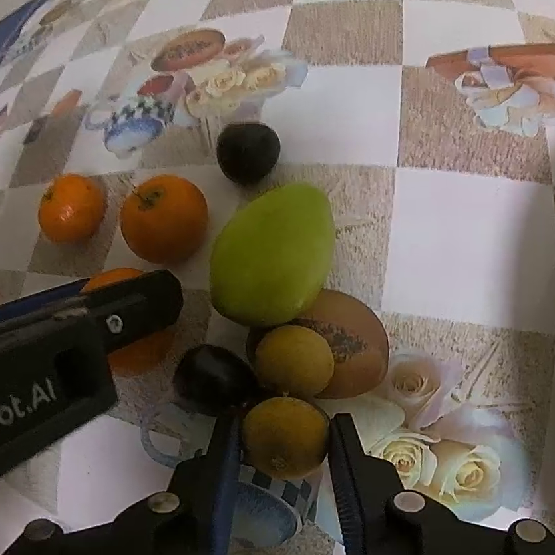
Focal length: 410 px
Going left to right through the image, is the orange at pixel x=165, y=213 the first of the mango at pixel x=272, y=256 and the orange at pixel x=165, y=213 you would count? Yes.
Suppose the arm on whichever side of the frame is closer handles the orange at pixel x=165, y=213. Is that the left-side arm? Yes.
